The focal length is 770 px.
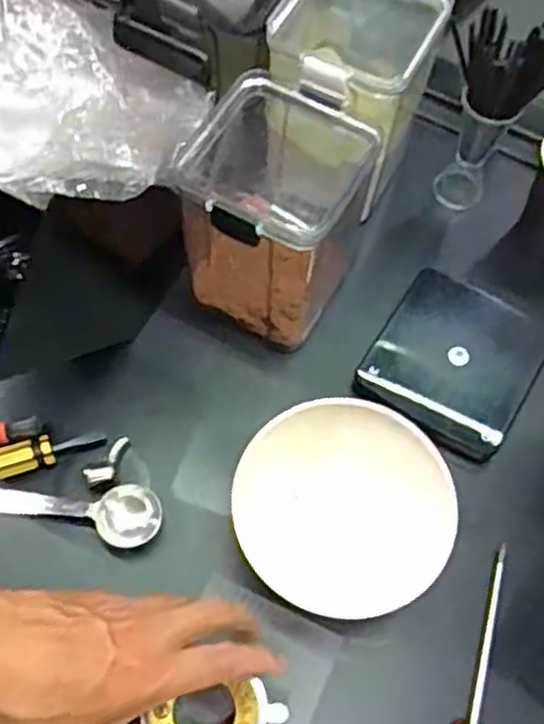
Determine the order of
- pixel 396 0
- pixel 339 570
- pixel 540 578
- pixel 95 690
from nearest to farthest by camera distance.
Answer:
pixel 95 690 → pixel 339 570 → pixel 540 578 → pixel 396 0

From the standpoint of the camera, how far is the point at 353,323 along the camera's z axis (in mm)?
611

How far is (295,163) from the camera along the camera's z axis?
64.3 cm

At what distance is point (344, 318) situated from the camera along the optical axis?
614 mm

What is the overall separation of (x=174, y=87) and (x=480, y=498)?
0.35m

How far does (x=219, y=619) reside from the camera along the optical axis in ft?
1.48

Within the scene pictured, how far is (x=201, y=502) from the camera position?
56.5 cm

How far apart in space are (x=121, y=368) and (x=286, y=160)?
21.9 cm

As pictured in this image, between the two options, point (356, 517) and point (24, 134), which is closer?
point (24, 134)

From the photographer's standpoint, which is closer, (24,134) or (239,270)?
(24,134)

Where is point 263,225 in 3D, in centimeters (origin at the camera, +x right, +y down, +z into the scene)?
(-0.5, -8.2, 46.3)

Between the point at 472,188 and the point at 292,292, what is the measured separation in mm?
205

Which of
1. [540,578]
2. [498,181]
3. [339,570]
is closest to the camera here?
[339,570]

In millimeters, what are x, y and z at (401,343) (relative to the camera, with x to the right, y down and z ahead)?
(100, -14, 593)

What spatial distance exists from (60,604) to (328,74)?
14.84 inches

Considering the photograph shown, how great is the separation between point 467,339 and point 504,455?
9.5cm

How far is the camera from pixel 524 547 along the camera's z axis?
547mm

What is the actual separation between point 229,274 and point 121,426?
0.14m

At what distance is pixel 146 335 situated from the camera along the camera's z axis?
60.0 cm

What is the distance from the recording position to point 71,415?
0.58m

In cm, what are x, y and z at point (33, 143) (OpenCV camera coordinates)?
(-12.9, -11.8, 41.5)

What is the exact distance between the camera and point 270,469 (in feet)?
1.66

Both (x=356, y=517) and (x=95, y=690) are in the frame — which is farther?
(x=356, y=517)
